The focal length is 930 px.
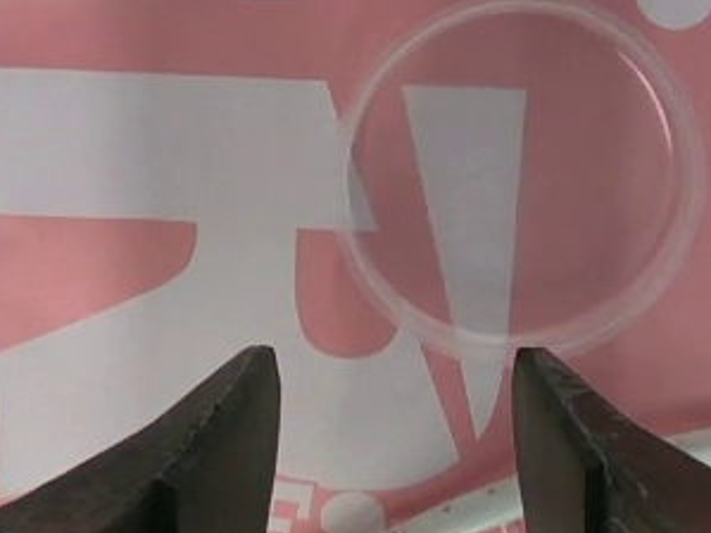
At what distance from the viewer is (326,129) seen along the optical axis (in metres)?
0.172

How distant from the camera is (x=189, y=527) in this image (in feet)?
0.306

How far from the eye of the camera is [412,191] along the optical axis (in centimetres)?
17.3

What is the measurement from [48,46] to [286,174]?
4.9 centimetres

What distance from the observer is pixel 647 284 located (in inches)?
6.88

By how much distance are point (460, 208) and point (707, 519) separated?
0.101m

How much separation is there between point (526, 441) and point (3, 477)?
0.111m

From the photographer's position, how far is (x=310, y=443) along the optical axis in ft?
0.608

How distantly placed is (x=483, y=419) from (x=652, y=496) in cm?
9.8

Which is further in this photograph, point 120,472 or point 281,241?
point 281,241

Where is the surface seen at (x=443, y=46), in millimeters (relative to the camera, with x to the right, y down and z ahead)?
(16, -40, 167)

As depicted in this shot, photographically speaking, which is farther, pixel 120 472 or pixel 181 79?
pixel 181 79

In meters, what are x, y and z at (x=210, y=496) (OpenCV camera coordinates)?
(-0.016, 0.025, 0.102)

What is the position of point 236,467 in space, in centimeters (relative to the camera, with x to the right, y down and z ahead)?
(-1.5, 2.5, 11.8)

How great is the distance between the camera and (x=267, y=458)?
0.466 feet

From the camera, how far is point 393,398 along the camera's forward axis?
18.2cm

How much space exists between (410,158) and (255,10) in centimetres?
3.9

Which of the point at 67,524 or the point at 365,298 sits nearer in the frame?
the point at 67,524

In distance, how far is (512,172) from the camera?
0.562ft

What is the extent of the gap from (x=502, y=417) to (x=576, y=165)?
0.051 m

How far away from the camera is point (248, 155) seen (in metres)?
0.174
